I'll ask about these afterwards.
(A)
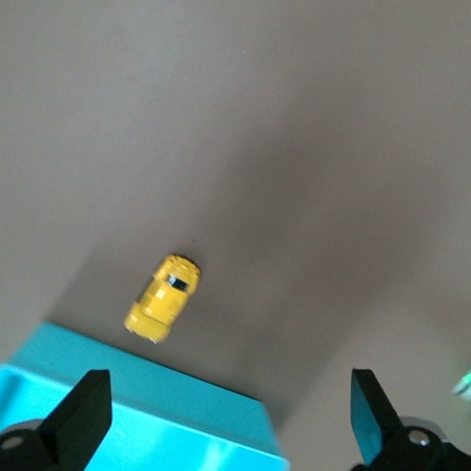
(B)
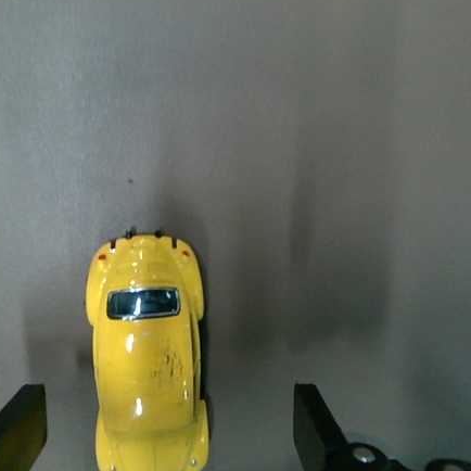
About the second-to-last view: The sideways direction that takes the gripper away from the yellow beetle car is right.
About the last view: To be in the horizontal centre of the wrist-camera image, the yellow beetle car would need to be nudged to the right.
